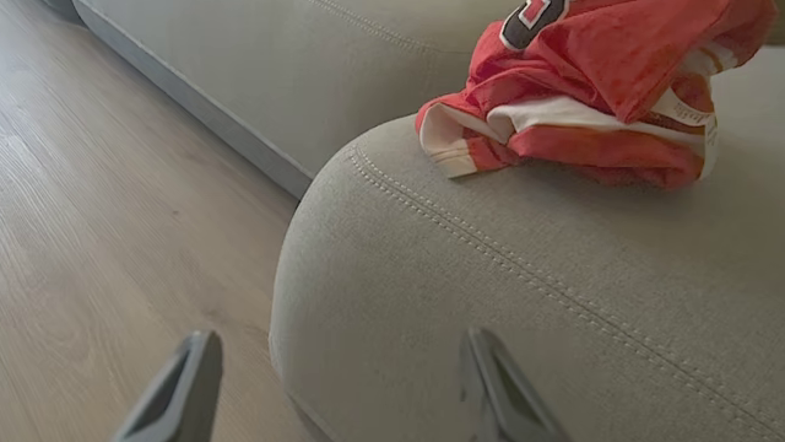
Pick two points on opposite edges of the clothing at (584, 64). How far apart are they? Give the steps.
Real size ≈ 15.5 cm
Edges: (517, 9), (709, 167)
Size in pixels = √((709 − 517)² + (167 − 9)²) = 249 px
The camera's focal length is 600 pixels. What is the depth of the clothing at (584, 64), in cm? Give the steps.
Depth = focal length × real size / size in pixels = 600 × 15.5 / 249 = 37.3 cm
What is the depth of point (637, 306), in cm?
32.6
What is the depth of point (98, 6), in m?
1.28
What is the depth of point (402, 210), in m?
0.40
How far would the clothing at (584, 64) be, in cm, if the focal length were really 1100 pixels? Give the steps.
Depth = focal length × real size / size in pixels = 1100 × 15.5 / 249 = 68.5 cm
